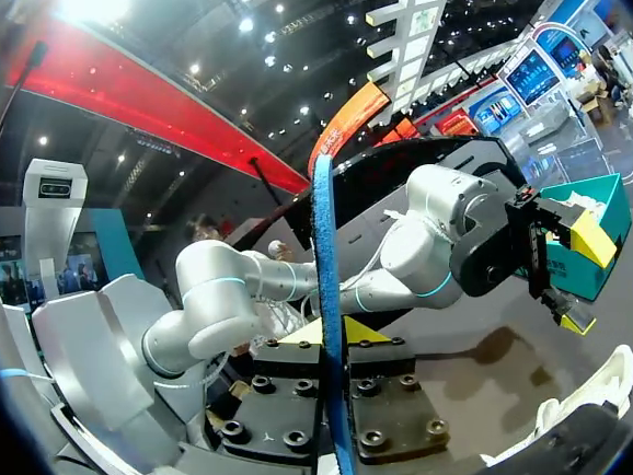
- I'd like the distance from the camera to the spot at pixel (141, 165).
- Approximately 4.35 metres.
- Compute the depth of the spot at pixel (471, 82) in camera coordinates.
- Approximately 5.33 metres.
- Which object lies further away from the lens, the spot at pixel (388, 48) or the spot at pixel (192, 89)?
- The spot at pixel (388, 48).
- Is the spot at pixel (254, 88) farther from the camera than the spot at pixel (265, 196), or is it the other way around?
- The spot at pixel (265, 196).
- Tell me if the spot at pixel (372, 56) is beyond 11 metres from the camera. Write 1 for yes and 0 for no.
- 0
